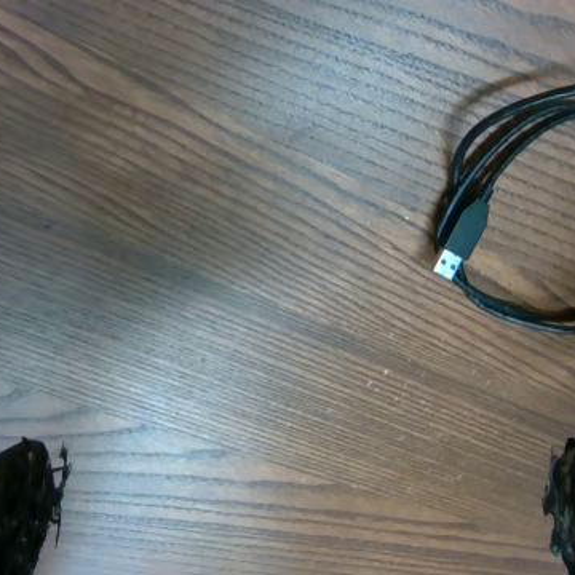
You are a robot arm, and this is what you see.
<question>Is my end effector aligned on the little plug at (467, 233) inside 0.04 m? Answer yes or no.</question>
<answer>No.</answer>
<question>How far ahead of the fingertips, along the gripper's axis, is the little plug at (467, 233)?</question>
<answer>0.168 m.</answer>
